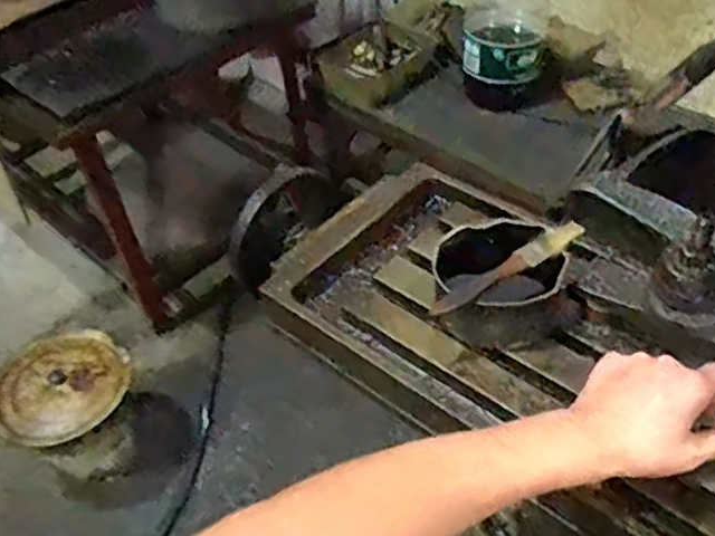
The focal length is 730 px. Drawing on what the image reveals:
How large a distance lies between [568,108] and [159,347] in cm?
114.9

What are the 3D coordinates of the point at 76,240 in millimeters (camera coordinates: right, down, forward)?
(-732, -71, 1933)

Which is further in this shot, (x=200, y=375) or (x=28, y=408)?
(x=200, y=375)

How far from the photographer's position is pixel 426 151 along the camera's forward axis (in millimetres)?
1783

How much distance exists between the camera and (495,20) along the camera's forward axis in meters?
1.55

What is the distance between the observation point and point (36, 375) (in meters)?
1.41

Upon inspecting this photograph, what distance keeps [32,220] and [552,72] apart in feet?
4.62

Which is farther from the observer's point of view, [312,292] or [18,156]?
[18,156]

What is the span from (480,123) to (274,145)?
0.75 metres

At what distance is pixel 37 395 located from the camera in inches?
55.23

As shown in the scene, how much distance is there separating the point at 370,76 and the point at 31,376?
953mm

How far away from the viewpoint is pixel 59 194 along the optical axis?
2.21 meters

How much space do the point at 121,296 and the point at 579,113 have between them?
1327mm

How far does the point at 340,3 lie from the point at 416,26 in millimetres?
489

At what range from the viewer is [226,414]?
62.39 inches

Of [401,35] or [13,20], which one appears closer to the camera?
[13,20]

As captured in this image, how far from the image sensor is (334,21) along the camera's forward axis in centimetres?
230.2

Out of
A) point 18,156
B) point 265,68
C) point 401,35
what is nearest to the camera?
point 401,35

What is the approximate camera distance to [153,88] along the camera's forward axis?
5.332 feet

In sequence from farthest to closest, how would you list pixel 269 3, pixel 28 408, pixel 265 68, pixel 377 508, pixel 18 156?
pixel 265 68, pixel 18 156, pixel 269 3, pixel 28 408, pixel 377 508

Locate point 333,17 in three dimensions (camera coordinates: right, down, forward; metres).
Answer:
(-0.074, -0.785, 2.287)

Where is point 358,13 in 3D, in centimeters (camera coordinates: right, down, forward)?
(0.2, -80.1, 230.0)

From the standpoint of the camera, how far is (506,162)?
176.1 cm
